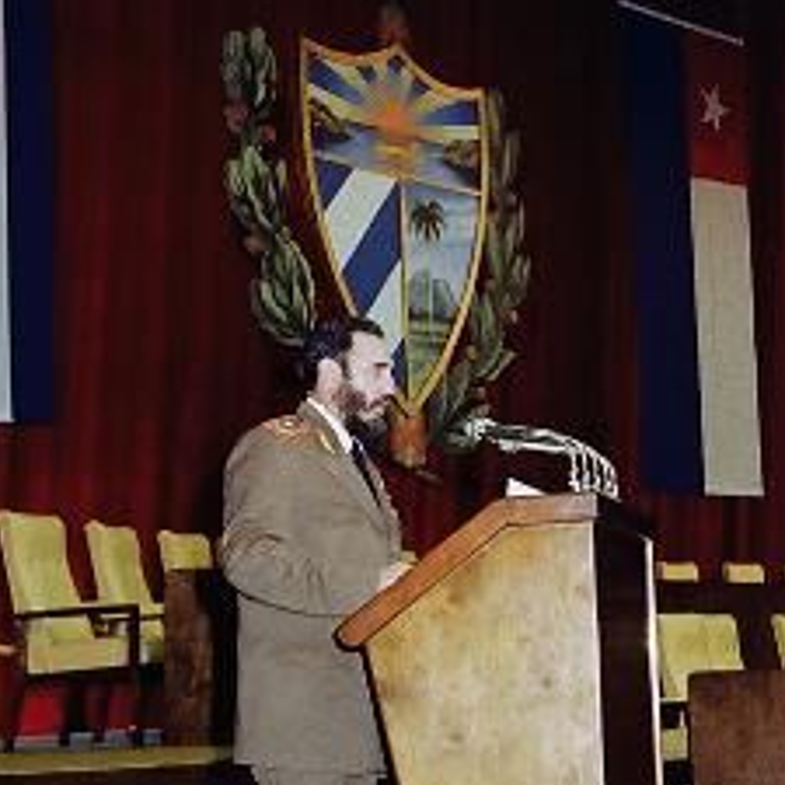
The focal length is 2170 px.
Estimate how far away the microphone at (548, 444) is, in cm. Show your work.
Edge pixels: (459, 425), (619, 491)
Actual span parallel to the image plane: about 21.8 cm
Span in pixels = sqrt((619 - 459)^2 + (491 - 425)^2) = 173 px
Depth = focal length * actual span / span in pixels = 2170 * 21.8 / 173 = 273.4 cm
